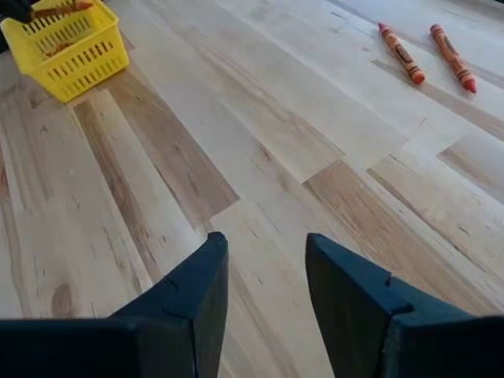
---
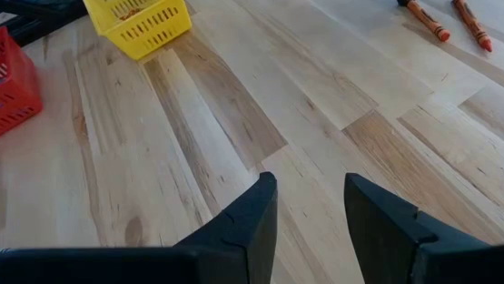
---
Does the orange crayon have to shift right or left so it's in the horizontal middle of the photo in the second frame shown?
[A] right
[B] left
[B]
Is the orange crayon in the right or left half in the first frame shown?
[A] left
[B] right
[B]
